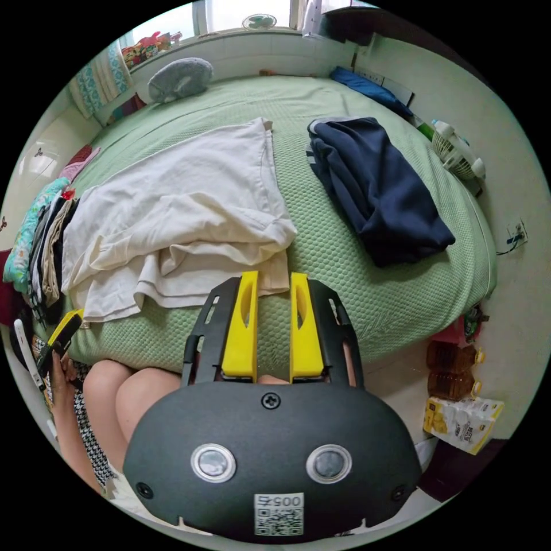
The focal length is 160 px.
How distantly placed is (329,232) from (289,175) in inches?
4.28

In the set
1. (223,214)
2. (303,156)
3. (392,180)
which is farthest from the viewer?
(303,156)

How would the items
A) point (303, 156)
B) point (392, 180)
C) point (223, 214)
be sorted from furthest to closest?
point (303, 156) > point (392, 180) > point (223, 214)

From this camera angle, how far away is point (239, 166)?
20.8cm

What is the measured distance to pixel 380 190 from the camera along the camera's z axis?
7.17 inches

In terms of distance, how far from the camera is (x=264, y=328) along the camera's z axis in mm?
170

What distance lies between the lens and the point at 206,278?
17.8 cm

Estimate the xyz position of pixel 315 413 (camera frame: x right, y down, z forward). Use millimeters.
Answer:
(13, 44, 40)

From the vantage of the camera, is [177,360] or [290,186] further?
[290,186]

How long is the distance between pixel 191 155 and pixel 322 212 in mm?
283

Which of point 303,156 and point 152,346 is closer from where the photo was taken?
point 152,346

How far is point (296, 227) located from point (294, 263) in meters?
0.05

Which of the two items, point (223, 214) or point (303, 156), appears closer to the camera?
point (223, 214)

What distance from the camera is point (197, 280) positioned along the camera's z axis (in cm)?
17.7

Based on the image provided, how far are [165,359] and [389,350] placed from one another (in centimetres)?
33.3

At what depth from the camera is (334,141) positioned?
6.55 inches

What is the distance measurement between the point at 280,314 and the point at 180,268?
0.446 feet

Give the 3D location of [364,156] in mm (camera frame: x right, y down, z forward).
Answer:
(133, -185, 180)

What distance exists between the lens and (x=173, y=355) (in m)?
0.17

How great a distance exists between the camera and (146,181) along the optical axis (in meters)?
0.22

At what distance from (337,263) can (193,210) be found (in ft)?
0.61

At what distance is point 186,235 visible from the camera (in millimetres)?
167

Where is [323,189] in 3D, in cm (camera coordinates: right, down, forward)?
(6.9, -13.1, 21.0)
